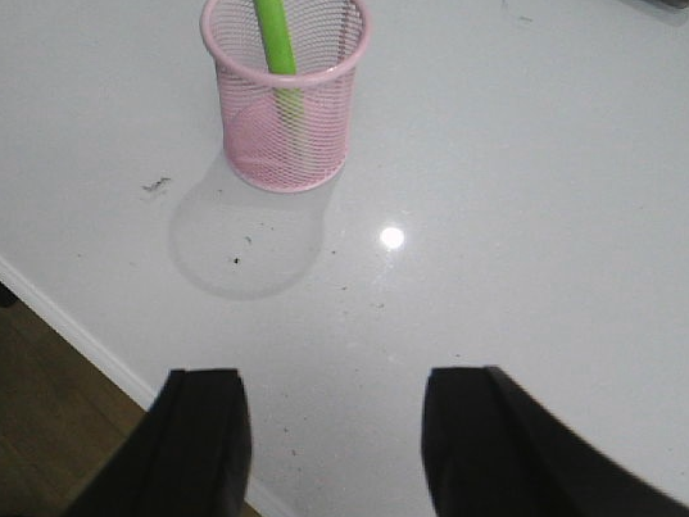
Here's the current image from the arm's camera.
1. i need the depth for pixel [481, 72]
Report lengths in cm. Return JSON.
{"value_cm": 46.6}
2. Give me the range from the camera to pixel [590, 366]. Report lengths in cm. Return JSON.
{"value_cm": 35.7}
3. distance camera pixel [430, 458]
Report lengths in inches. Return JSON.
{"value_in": 4.2}
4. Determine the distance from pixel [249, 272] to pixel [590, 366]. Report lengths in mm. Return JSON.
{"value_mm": 199}
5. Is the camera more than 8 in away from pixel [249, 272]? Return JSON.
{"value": true}
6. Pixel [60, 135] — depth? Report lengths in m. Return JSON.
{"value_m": 0.409}
